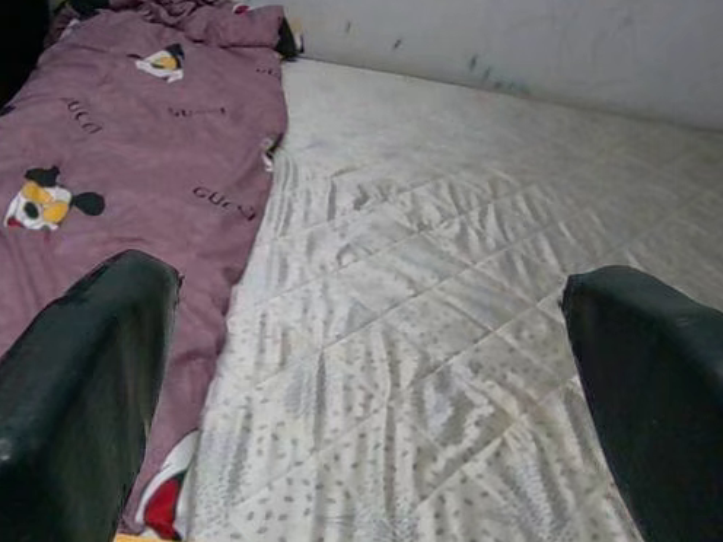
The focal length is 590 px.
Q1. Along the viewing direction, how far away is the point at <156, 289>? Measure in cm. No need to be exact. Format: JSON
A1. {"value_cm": 8}

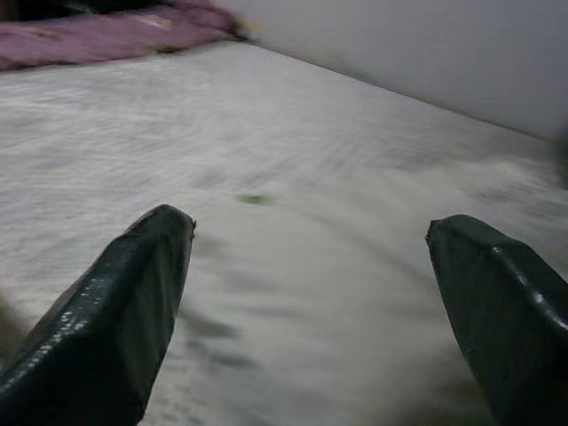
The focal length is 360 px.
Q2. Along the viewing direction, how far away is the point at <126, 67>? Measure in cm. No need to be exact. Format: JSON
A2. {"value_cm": 85}

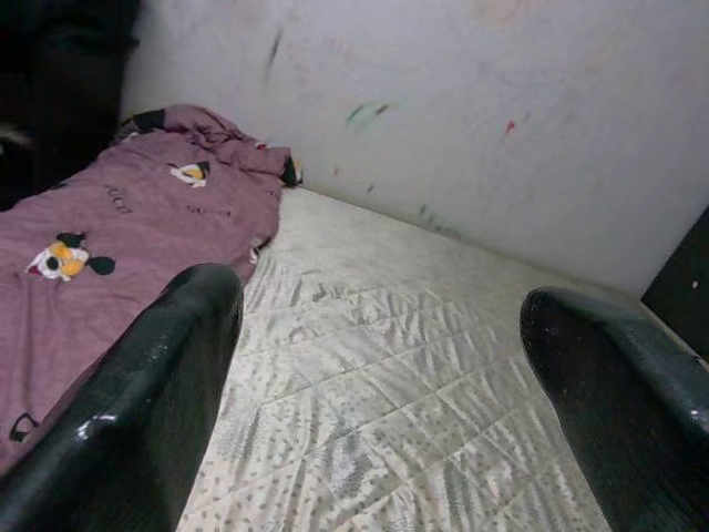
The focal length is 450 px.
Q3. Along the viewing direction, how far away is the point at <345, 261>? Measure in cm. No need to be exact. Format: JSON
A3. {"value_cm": 105}

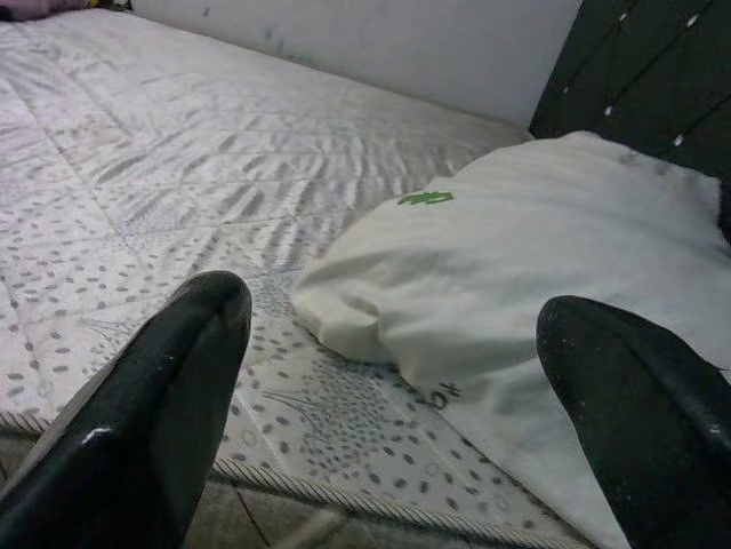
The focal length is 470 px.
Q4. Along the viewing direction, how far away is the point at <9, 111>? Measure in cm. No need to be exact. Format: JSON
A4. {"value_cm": 60}

